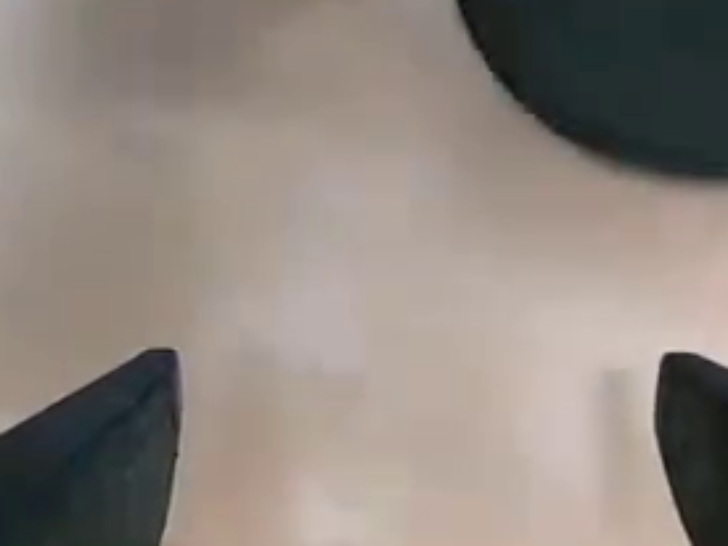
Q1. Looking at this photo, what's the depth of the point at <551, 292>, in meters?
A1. 0.131

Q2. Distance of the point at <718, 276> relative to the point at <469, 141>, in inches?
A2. 1.7

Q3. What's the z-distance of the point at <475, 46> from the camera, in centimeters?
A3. 13.9

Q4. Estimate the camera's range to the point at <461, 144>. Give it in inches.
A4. 5.3

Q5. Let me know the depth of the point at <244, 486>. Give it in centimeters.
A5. 12.9

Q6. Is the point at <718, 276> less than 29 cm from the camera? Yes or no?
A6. yes

